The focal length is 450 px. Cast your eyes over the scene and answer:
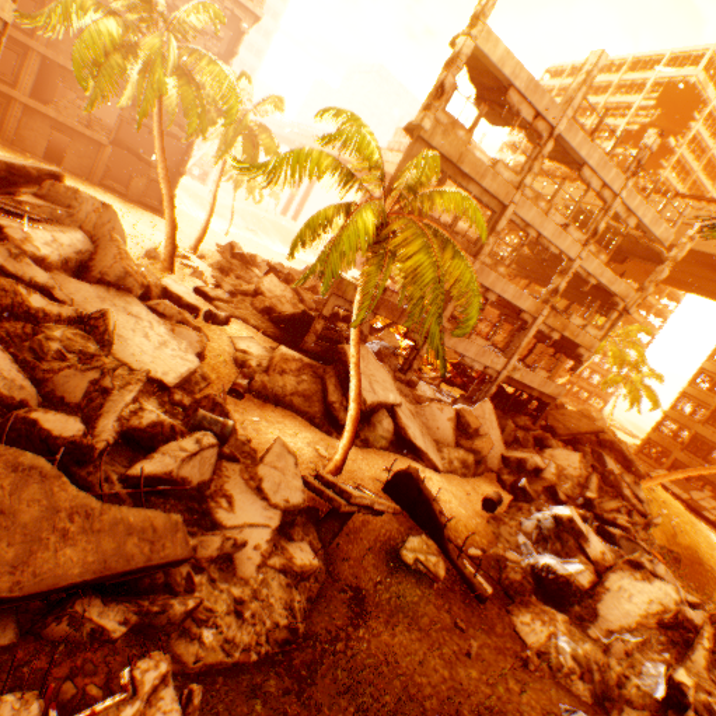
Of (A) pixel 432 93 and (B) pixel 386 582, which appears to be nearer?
(B) pixel 386 582

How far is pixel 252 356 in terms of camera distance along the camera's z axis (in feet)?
51.0

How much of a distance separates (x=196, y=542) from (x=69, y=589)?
2272 mm

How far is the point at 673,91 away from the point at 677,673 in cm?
6671

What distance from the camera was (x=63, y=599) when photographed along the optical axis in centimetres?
556

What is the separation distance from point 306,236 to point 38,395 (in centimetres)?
628

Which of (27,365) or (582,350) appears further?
(582,350)

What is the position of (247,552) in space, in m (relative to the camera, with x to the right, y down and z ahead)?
(-1.94, 3.41, 8.00)

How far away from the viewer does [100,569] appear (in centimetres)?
548

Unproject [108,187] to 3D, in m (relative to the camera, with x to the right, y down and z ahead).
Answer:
(-17.46, -12.00, 31.27)

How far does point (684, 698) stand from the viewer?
8.81m

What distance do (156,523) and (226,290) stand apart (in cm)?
1507

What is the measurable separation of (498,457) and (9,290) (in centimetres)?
1729

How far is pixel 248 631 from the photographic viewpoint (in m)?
7.20

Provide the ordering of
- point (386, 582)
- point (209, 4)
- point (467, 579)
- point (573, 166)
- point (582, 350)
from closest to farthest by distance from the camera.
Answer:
point (386, 582), point (467, 579), point (209, 4), point (573, 166), point (582, 350)

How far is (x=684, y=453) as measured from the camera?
41.3 metres

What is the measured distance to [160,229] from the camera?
98.7 feet

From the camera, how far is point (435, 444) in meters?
16.9

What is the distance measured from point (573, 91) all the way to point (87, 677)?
20.6 metres

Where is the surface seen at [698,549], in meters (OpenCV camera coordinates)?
(20.46, 11.50, 27.04)

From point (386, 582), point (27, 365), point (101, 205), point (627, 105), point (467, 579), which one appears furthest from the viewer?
point (627, 105)

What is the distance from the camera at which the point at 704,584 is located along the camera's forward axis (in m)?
25.6

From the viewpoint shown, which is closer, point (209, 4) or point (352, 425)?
point (352, 425)
